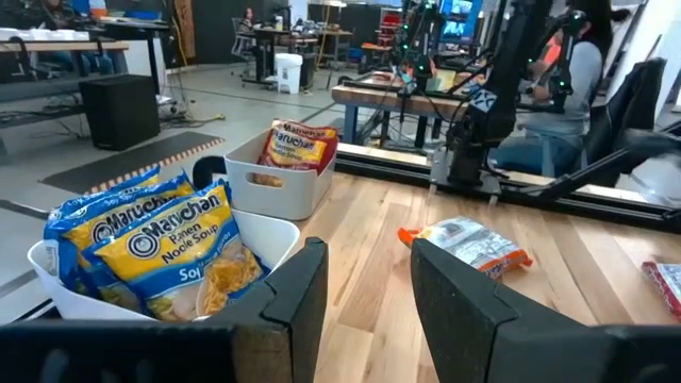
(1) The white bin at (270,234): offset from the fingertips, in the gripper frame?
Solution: 8.6 cm to the left / 10.6 cm down / 22.5 cm forward.
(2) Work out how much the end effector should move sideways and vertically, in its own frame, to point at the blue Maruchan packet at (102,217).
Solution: 20.3 cm to the left / 5.6 cm down.
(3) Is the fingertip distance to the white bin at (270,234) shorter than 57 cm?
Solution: Yes.
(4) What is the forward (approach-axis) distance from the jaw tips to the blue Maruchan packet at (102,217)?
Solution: 15.4 cm.
